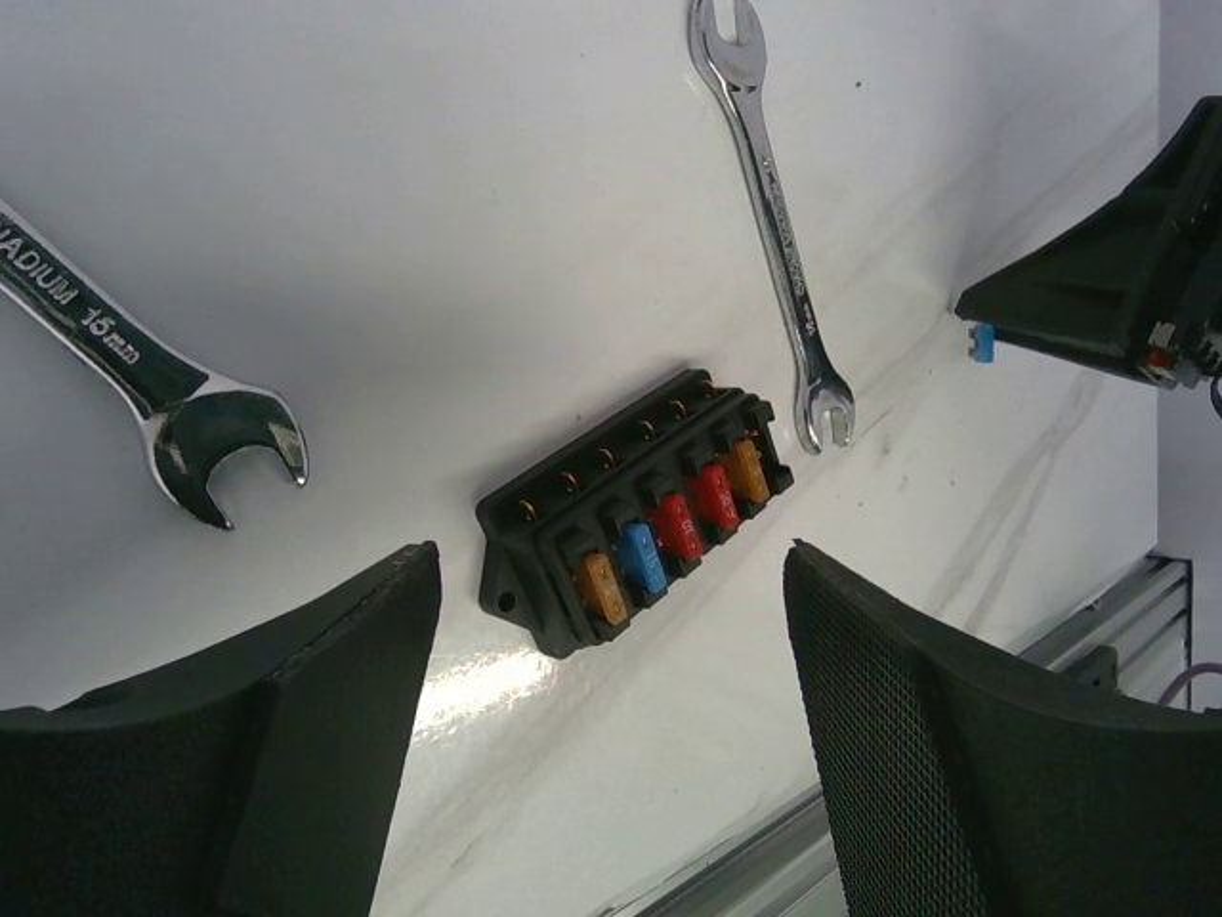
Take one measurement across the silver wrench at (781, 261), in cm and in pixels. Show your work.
Actual size: about 14.4 cm
Opposite edges: (726, 41), (822, 425)
Size in pixels = sqrt((822 - 726)^2 + (425 - 41)^2) = 396 px
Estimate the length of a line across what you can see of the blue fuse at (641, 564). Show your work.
Actual size: about 2.0 cm
Opposite edges: (629, 524), (651, 593)
Size in pixels = sqrt((651 - 629)^2 + (593 - 524)^2) = 72 px
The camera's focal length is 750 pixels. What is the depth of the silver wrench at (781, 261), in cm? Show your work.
Distance from the camera = focal length * actual size / size in pixels = 750 * 14.4 / 396 = 27.3 cm
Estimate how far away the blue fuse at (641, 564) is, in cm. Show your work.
Distance from the camera = focal length * actual size / size in pixels = 750 * 2.0 / 72 = 20.8 cm
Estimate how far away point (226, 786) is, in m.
0.072
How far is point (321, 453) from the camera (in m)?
0.179
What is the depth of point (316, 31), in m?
0.174
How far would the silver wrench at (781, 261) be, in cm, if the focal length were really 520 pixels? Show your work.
Distance from the camera = focal length * actual size / size in pixels = 520 * 14.4 / 396 = 18.9 cm
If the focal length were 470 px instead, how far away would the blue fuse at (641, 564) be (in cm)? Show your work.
Distance from the camera = focal length * actual size / size in pixels = 470 * 2.0 / 72 = 13.1 cm
